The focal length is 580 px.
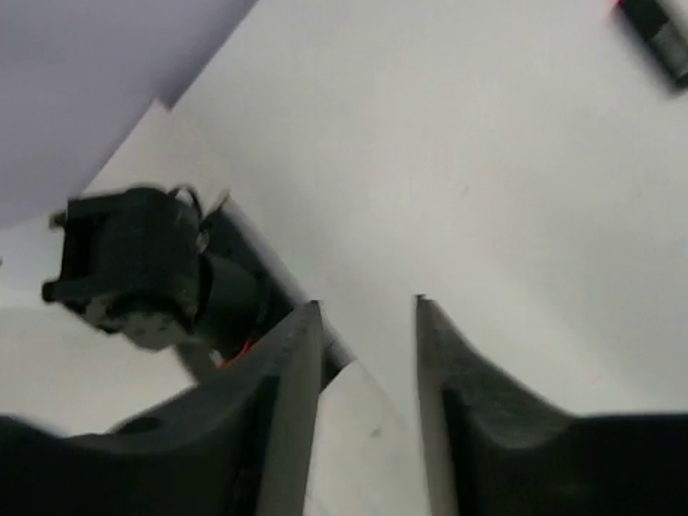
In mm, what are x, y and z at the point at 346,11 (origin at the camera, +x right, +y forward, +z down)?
(2, 494, -213)

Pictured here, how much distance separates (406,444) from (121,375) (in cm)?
27.8

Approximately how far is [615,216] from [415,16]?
0.765 ft

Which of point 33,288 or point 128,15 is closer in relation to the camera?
point 33,288

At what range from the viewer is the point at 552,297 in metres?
0.324

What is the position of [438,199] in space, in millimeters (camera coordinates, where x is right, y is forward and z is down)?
(64, 386, -39)

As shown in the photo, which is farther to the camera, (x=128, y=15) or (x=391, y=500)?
(x=128, y=15)

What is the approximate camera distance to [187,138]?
1.855 ft

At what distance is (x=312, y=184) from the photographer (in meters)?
0.455

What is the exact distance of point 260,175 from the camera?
19.31 inches

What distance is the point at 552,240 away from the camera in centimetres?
33.4

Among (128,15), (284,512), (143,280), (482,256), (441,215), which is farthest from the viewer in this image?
(128,15)

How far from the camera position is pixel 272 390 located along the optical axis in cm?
9.0

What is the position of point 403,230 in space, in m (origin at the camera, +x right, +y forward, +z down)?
(0.041, 0.395, -0.019)

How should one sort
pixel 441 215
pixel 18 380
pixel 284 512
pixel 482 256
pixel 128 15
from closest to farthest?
pixel 284 512, pixel 482 256, pixel 441 215, pixel 128 15, pixel 18 380

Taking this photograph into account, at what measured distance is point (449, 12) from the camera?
1.410 feet

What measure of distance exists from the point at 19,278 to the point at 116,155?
1.064 feet

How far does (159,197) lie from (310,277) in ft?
0.408

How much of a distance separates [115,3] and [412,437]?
0.463 metres

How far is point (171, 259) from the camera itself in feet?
1.117

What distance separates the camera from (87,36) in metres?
0.543

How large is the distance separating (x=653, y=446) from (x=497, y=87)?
1.265ft

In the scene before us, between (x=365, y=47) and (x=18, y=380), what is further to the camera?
(x=18, y=380)
